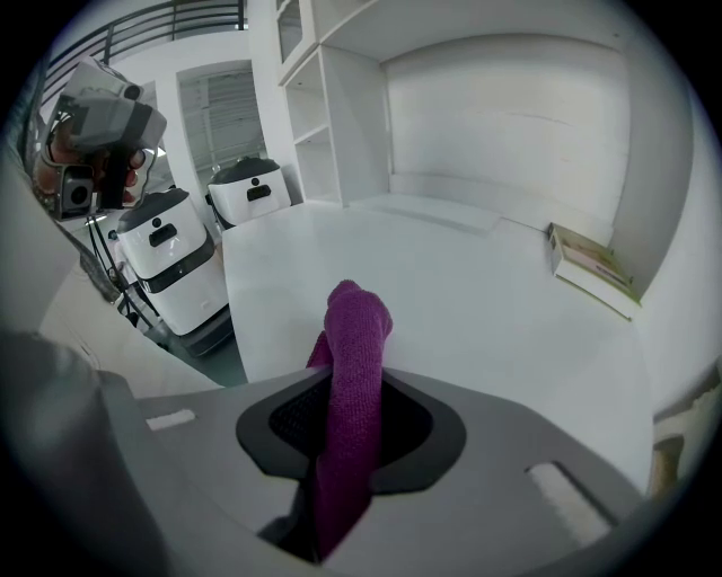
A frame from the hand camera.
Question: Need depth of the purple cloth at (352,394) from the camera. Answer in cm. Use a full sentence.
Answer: The camera is separated from the purple cloth at (352,394) by 7.2cm.

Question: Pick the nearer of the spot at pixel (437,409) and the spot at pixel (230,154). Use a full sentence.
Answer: In the comparison between the spot at pixel (437,409) and the spot at pixel (230,154), the closer to the camera is the spot at pixel (437,409).

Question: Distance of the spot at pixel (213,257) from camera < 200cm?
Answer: yes

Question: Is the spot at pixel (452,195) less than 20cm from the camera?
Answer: no

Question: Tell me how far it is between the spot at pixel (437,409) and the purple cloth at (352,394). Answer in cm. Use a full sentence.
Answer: The spot at pixel (437,409) and the purple cloth at (352,394) sit about 3.8cm from each other.

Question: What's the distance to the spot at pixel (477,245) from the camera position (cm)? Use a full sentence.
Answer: From the viewpoint of this photo, the spot at pixel (477,245) is 25.1cm away.

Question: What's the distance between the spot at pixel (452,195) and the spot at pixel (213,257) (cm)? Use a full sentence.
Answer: Measured point to point, the spot at pixel (452,195) and the spot at pixel (213,257) are 127.9cm apart.

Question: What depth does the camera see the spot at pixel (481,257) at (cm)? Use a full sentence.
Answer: The distance between the lens and the spot at pixel (481,257) is 22.1cm.

